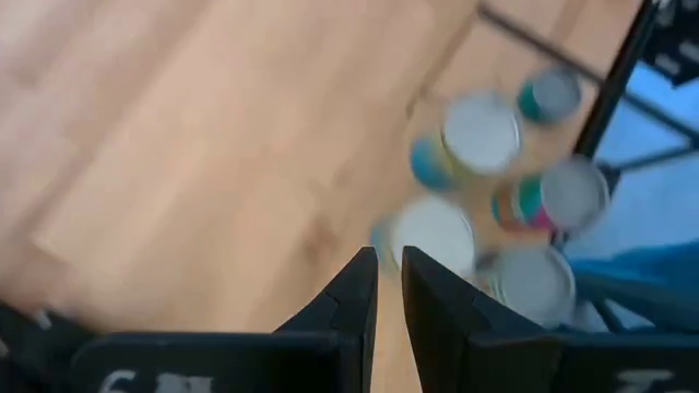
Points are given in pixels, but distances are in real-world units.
Please determine how far apart the point at (343, 35) and the point at (418, 236) are. No need to be exact.
Answer: roughly 290mm
Is it the case that the point at (418, 236) lies farther from the camera than the point at (343, 35)? (yes/no)
Answer: no
What's the distance to the point at (364, 131) from the camera position? No need to be exact.
Answer: roughly 421mm
For this photo, is the point at (626, 88) or the point at (374, 153) closer to the camera?
Answer: the point at (374, 153)
If I'm looking through this camera, how far away is the point at (43, 59)? No need to be exact.
Answer: roughly 385mm
Measure the straight-line distance from the point at (374, 153) to the point at (626, 88). No need to be exact.
Answer: roughly 383mm
